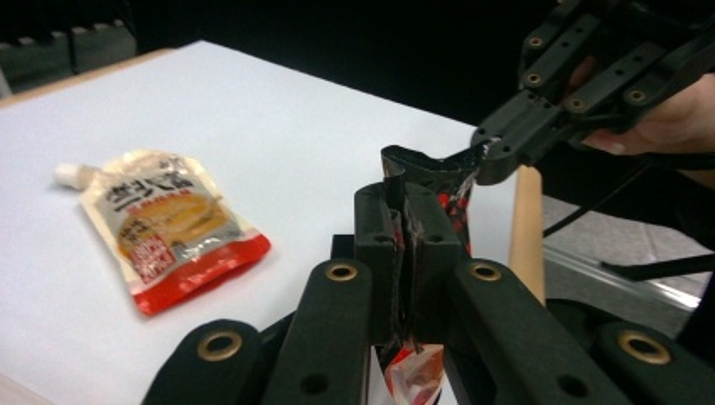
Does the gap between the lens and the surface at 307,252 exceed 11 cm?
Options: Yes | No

Yes

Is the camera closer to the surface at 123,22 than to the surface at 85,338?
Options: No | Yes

No

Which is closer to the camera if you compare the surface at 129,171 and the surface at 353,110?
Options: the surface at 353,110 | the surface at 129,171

the surface at 129,171

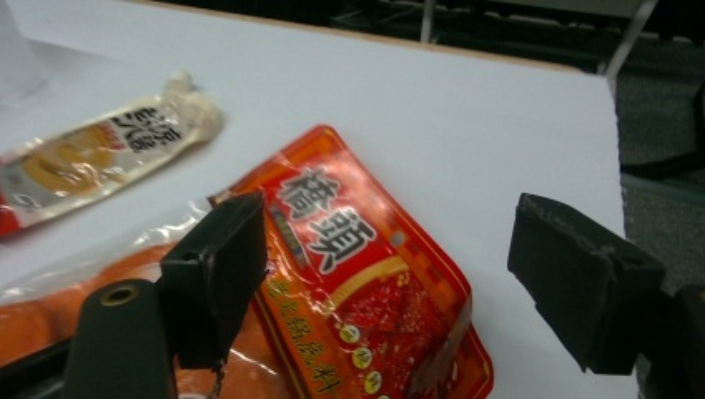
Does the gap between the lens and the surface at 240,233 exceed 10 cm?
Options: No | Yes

No

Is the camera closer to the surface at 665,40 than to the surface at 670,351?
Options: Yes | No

No

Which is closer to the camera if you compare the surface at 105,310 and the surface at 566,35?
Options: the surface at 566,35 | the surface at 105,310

the surface at 105,310

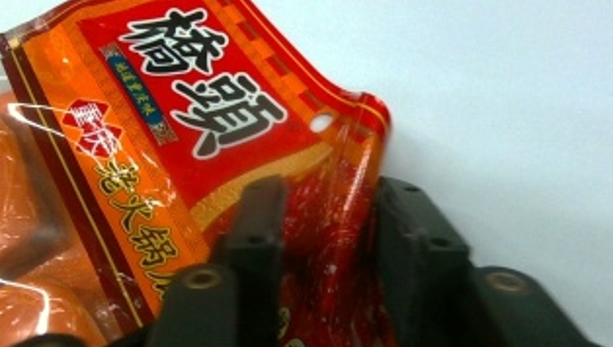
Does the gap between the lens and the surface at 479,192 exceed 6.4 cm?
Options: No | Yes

Yes

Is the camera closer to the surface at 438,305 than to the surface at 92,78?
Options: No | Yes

Yes

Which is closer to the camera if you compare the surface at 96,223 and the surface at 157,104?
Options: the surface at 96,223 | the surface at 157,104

the surface at 96,223

